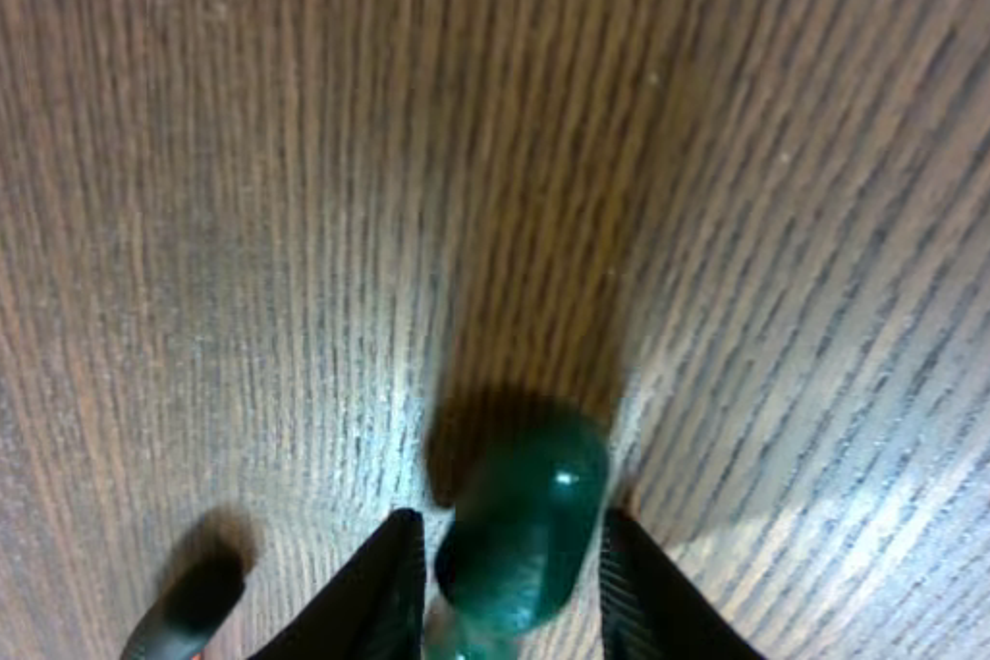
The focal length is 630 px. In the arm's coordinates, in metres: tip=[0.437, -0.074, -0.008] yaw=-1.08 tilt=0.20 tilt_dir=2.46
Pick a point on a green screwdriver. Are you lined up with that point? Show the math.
Green screwdriver: at (522, 516)
Spot straight below the gripper: (510, 540)
Gap right in the picture ≈ 0.003 m
Gap up in the picture ≈ 0.011 m
Picture right, in the arm's axes = (cos(yaw), sin(yaw)) = (cos(-1.08), sin(-1.08)) = (0.471, -0.882)
Picture up, in the arm's axes = (-sin(yaw), cos(yaw)) = (0.882, 0.471)
Move = gap right × picture right + gap up × picture up = 0.003 × (0.471, -0.882) + 0.011 × (0.882, 0.471) = (0.011, 0.003) m
New position = tip + move = (0.437, -0.074) + (0.011, 0.003) = (0.448, -0.071) m
Distance to move = √(0.011² + 0.003²) = 0.011 m
Lined up (within 0.02 m)? 0.011 < 0.02, so yes
